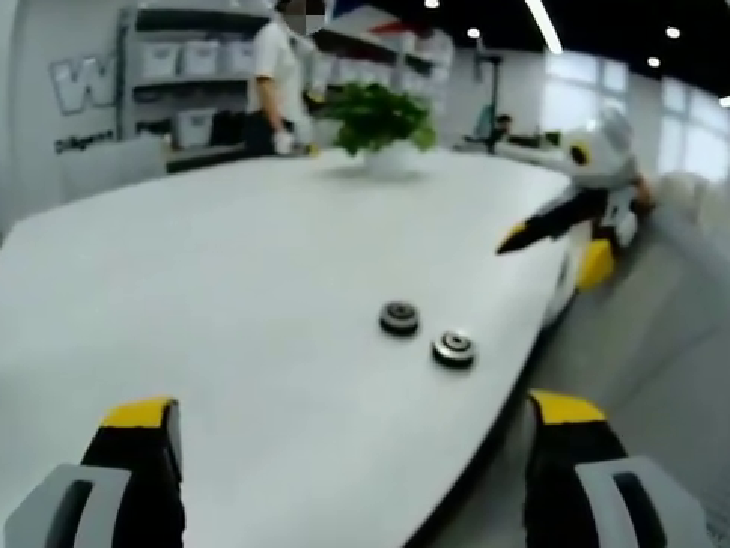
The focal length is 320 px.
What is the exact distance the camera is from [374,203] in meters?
0.711

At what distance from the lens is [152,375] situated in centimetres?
23.8

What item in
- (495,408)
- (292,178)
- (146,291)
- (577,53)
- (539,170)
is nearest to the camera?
(495,408)

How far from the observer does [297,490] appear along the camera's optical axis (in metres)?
0.174

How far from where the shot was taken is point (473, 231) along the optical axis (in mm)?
602

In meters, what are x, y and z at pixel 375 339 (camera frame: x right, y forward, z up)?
(0.011, 0.318, -0.066)

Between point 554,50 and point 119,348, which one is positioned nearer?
point 119,348

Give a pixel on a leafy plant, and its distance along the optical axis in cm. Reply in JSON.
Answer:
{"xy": [371, 115], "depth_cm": 85.5}

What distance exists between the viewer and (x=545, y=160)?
270.4cm

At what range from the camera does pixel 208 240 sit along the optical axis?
49.7 centimetres

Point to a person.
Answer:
(276, 70)

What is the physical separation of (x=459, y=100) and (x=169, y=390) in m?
5.602

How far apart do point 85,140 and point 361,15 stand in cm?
331.4

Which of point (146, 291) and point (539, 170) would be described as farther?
point (539, 170)

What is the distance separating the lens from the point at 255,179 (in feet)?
2.893

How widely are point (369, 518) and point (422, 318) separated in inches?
8.91

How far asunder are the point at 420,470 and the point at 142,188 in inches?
41.10

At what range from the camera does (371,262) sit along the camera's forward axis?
46.2 centimetres

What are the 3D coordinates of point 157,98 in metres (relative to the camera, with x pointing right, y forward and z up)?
(-1.673, 1.899, 1.402)
